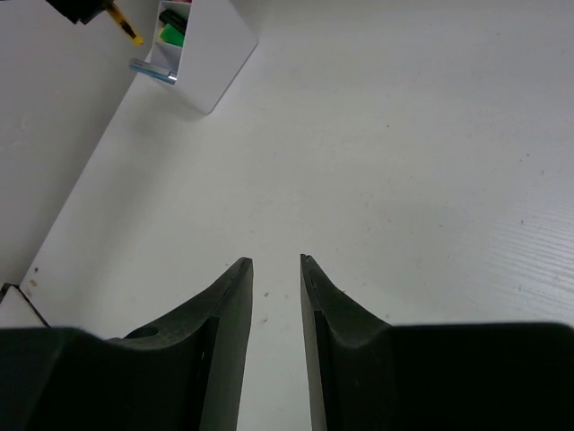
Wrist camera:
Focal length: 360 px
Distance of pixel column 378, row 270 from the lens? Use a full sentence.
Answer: The estimated depth of pixel column 378, row 270 from the camera is 319 millimeters.
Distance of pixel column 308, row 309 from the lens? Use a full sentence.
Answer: The estimated depth of pixel column 308, row 309 from the camera is 98 millimeters.
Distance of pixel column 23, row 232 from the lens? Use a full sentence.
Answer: The estimated depth of pixel column 23, row 232 from the camera is 687 millimeters.
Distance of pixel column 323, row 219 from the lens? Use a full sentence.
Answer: The estimated depth of pixel column 323, row 219 from the camera is 368 millimeters.
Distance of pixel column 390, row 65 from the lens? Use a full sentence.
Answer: The estimated depth of pixel column 390, row 65 from the camera is 393 millimeters.
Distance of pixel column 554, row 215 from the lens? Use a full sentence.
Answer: The estimated depth of pixel column 554, row 215 from the camera is 263 millimeters.
